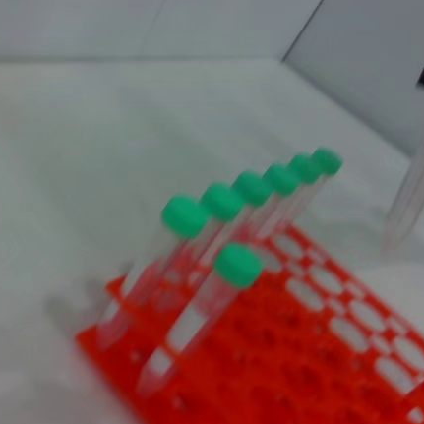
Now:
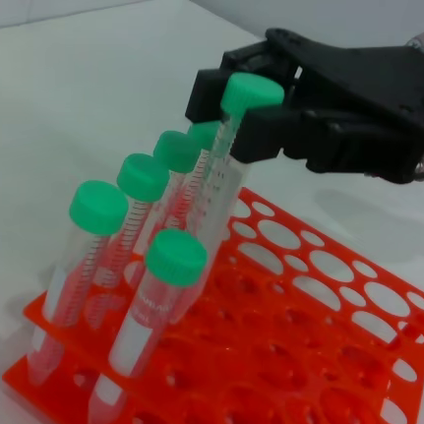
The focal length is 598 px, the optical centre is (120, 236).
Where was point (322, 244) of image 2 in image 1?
[362, 296]
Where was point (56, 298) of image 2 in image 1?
[134, 281]
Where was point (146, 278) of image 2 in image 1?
[211, 277]
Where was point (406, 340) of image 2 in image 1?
[422, 392]
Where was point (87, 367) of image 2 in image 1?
[145, 343]
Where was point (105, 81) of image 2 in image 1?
[196, 118]
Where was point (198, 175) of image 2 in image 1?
[265, 212]
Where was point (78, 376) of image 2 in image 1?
[133, 353]
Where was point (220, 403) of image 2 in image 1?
[248, 396]
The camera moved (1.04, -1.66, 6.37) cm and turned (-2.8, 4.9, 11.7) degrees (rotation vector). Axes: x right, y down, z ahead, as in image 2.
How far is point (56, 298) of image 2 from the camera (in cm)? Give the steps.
In image 1: (134, 281)
Lens distortion: small
Without the rotation = (134, 281) rotated by (2.8, -4.9, -11.7) degrees = (89, 253)
Shift in y = 253 - 298 = -45 px
Pixels from centre = 253 - 236 = 17 px
Depth = (focal length * move down - pixels from centre * move ahead) / shift = (598 * (-1.66) - 17 * 6.37) / (-45) = (-992.68 - 108.29) / (-45) = -1100.97 / (-45) = 24.5 cm
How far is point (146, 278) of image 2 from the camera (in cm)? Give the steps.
In image 1: (211, 277)
Lens distortion: small
Without the rotation = (211, 277) rotated by (2.8, -4.9, -11.7) degrees = (163, 234)
Shift in y = 234 - 278 = -44 px
Pixels from centre = 234 - 236 = -2 px
Depth = (focal length * move down - pixels from centre * move ahead) / shift = (598 * (-1.66) - (-2) * 6.37) / (-44) = (-992.68 - (-12.74)) / (-44) = -979.94 / (-44) = 22.3 cm
